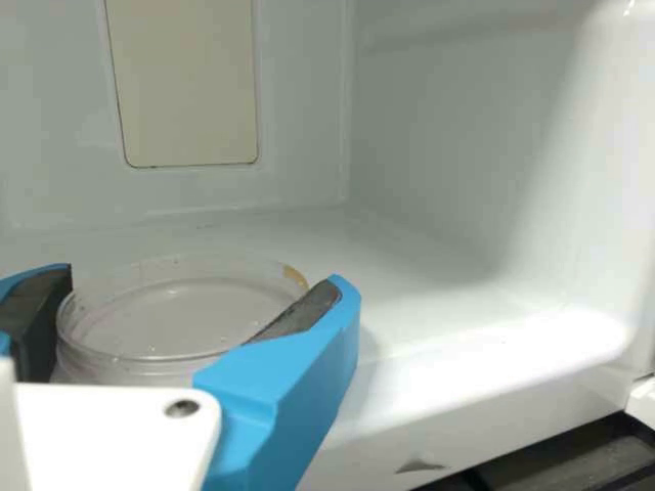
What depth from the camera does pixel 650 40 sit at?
173 mm

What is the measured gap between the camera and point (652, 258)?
0.187 meters

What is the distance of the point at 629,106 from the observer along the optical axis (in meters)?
0.186

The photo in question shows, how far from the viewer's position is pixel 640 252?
19.0 centimetres

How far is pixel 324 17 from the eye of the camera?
33.6cm

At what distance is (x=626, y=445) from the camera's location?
0.188m

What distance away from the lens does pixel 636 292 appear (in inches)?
7.52

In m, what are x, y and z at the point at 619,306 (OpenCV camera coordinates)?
(0.121, 0.026, 0.193)

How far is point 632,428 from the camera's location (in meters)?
0.196

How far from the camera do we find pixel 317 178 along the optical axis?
366 millimetres

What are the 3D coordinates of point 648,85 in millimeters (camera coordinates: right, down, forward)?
(123, -61, 177)
